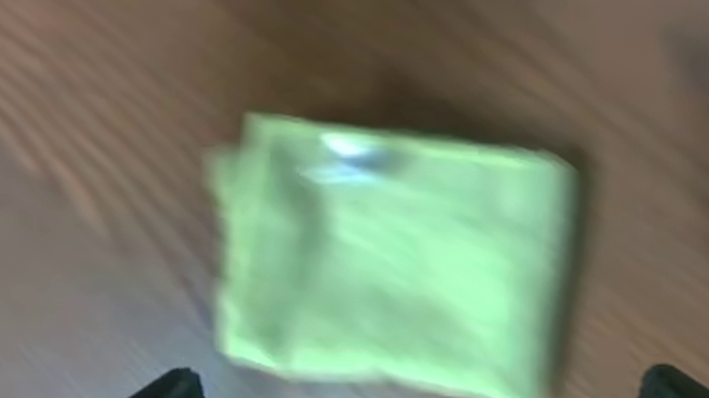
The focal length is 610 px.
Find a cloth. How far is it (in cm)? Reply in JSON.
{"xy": [395, 231], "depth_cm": 25.4}
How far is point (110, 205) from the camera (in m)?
0.336
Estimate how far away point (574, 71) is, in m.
0.296
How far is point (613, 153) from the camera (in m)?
0.285
